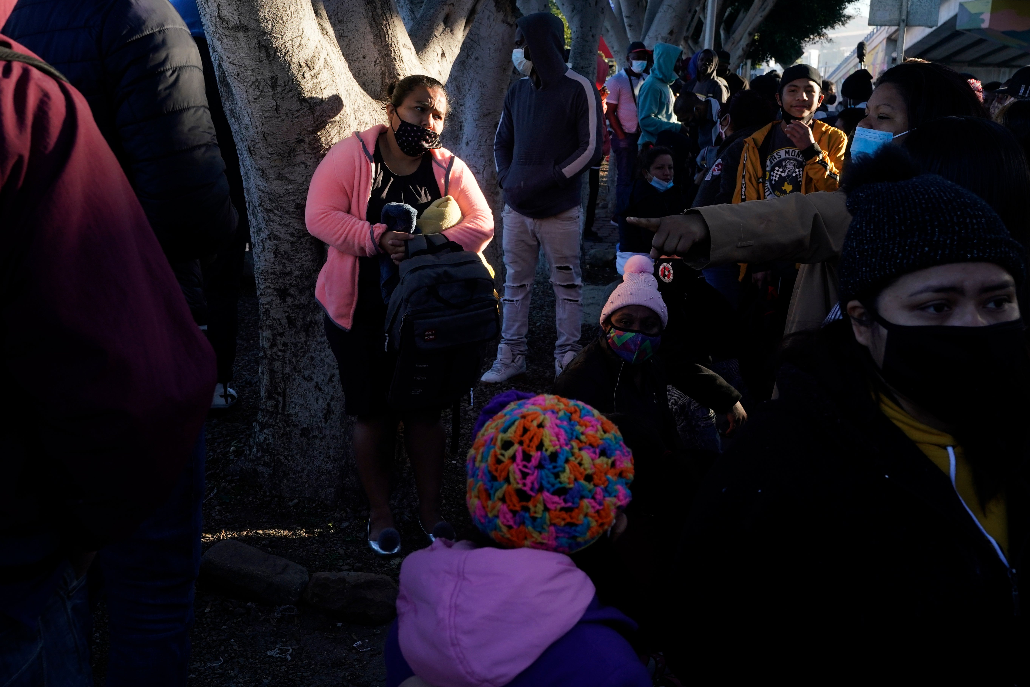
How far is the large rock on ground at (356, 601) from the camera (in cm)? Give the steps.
Endpoints: (304, 592), (395, 601)
True size ≈ 35.4 cm
Size in pixels = √((395 - 304)² + (601 - 592)²) = 91 px
Focal length ≈ 850 px
Distance from the camera = focal length × true size / size in pixels = 850 × 35.4 / 91 = 330.7 cm
